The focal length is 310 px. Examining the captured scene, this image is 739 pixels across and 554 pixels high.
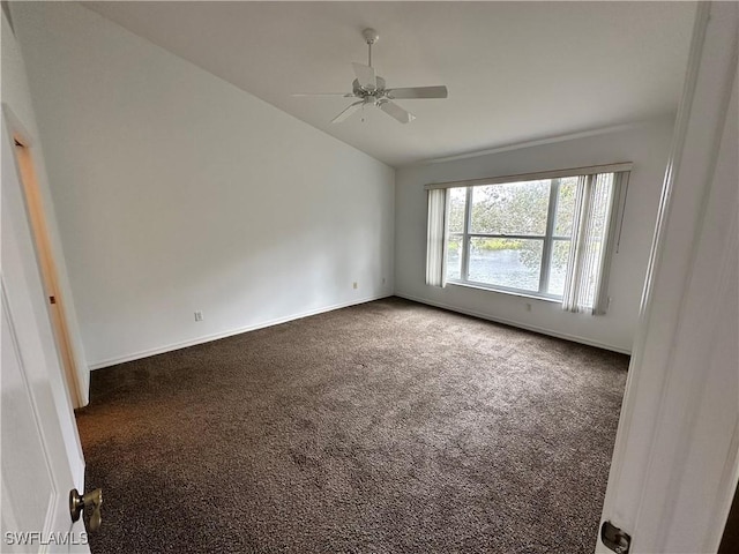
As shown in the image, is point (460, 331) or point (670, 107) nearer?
point (670, 107)

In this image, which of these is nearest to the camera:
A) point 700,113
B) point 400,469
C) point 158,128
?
point 700,113

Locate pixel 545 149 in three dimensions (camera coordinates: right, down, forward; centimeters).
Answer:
(203, -147, 363)

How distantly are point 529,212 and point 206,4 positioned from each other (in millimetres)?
3797

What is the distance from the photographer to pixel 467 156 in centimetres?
434

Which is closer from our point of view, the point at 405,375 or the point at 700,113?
the point at 700,113

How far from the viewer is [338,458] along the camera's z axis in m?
1.90

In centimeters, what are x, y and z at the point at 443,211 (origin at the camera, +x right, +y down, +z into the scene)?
(112, -98, 473)

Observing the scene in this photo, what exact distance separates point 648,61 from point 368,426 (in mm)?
3134

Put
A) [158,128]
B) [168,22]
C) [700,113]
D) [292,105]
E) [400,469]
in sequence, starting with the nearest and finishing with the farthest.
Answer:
[700,113] → [400,469] → [168,22] → [158,128] → [292,105]

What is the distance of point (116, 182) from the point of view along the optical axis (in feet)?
9.62

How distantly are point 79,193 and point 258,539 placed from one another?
123 inches

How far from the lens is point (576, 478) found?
1756 mm

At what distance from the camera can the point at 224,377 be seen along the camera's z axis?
286 cm

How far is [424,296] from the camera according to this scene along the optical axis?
536cm

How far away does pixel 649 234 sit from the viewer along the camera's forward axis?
3.02 meters

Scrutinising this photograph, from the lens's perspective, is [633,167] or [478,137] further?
[478,137]

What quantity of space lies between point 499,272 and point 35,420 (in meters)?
4.52

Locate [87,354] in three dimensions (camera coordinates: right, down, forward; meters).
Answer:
(-2.65, 0.73, 2.95)

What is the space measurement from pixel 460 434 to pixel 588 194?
2828 millimetres

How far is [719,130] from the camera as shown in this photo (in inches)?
13.7

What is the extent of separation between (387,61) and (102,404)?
11.6 ft

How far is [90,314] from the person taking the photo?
9.66 ft
